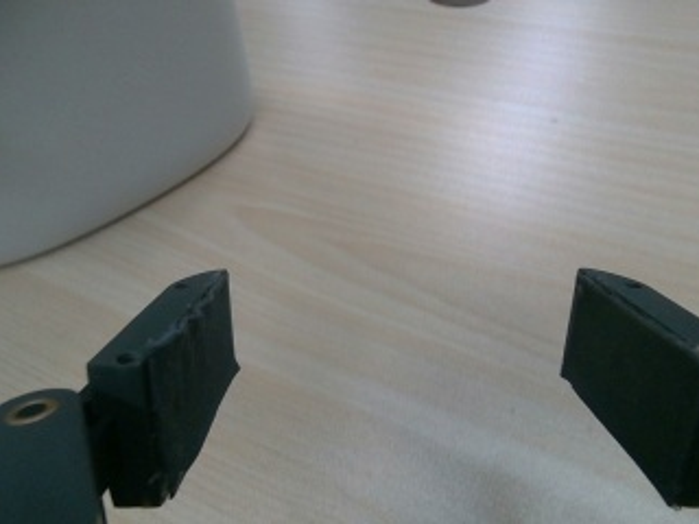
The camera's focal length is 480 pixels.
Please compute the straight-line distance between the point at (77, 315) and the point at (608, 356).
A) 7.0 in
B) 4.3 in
A
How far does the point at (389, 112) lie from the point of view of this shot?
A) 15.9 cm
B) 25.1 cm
B
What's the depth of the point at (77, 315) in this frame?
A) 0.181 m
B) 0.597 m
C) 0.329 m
A
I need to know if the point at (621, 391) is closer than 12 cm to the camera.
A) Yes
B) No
A
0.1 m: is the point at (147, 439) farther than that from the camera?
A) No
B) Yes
A
